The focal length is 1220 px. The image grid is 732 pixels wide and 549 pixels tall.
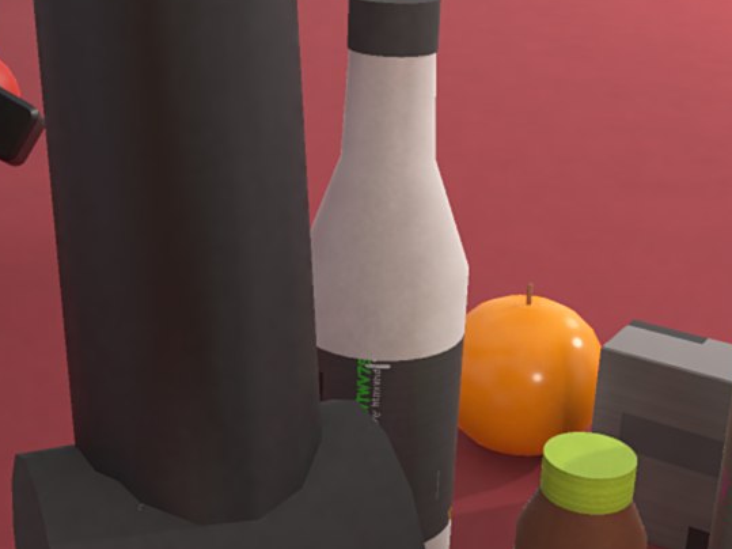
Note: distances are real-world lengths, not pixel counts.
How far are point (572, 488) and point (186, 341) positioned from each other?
0.536 feet

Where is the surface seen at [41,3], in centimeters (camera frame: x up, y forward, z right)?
(6.2, 27.7, -7.4)

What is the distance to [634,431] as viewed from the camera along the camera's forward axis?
0.51 m

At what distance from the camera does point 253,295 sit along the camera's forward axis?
28.0cm

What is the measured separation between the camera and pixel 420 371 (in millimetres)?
414

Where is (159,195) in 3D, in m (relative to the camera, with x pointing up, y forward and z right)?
(0.018, 0.270, -0.046)

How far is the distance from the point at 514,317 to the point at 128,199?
1.035 feet

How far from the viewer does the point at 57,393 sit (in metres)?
0.63

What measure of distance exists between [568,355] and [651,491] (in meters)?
0.07

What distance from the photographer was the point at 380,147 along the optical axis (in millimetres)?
398

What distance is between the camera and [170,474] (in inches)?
11.12

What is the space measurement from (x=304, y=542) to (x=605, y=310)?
0.49 metres

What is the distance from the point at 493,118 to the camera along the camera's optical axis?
3.939 ft

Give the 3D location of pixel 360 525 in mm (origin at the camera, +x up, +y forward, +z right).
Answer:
(-61, 296, -1)

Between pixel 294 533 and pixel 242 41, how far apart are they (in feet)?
0.38

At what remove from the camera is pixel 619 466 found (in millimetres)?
392

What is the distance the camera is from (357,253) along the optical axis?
0.40 m
